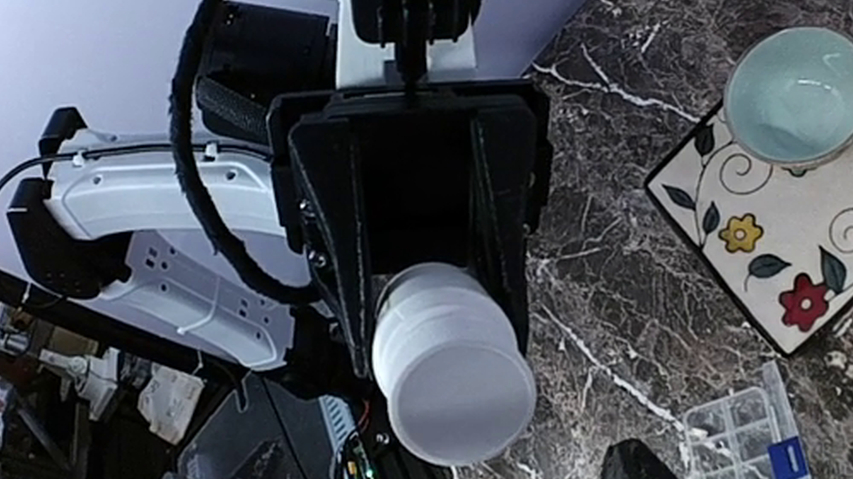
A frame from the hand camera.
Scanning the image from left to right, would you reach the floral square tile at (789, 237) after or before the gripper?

after

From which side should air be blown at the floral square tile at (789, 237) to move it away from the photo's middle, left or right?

left

